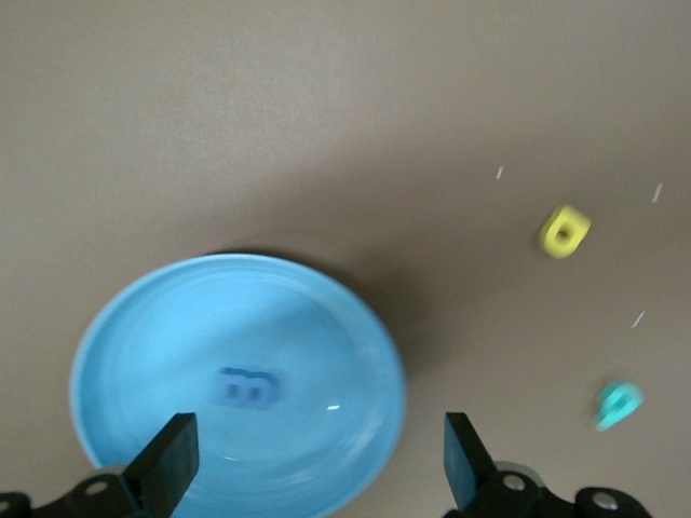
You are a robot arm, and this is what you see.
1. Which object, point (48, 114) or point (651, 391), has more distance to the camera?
point (651, 391)
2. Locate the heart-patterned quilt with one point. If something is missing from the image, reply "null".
null
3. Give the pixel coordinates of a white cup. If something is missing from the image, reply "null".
null
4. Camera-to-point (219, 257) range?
about 22.9 centimeters
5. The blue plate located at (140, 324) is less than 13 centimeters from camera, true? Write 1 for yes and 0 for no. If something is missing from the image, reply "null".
0
